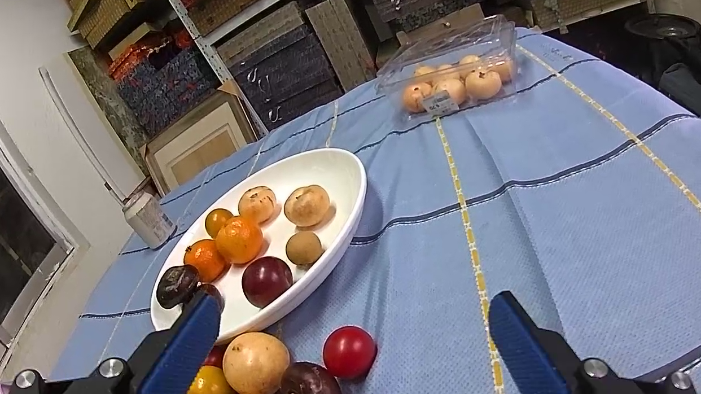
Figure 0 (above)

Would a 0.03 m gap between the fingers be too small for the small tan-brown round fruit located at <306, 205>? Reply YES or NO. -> YES
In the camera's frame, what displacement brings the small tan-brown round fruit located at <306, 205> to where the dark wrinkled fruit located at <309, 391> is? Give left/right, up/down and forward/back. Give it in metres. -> right by 0.018, down by 0.098, back by 0.143
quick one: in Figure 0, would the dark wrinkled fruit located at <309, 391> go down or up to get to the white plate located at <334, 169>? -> up
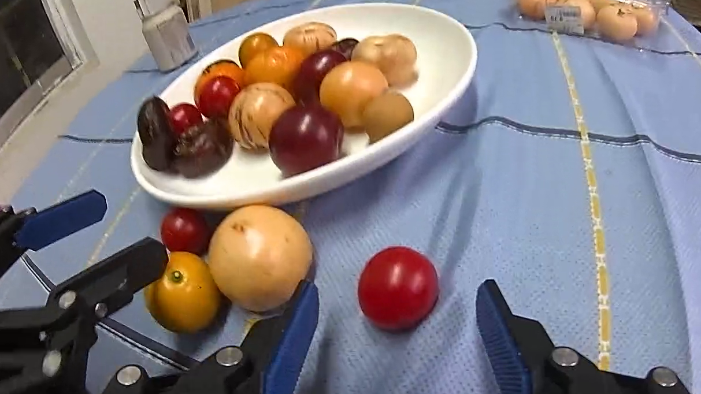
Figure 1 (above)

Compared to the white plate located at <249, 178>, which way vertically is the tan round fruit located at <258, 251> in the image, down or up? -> down
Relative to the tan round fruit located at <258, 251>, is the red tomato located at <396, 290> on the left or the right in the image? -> right
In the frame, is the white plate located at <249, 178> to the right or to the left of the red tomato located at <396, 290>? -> left
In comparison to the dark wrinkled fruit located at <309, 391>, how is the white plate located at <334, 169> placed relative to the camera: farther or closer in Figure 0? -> farther
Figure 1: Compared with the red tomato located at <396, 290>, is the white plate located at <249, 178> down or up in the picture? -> up
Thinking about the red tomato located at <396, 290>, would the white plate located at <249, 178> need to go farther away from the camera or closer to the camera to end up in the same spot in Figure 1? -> closer
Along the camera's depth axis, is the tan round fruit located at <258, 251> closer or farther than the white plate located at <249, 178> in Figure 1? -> closer
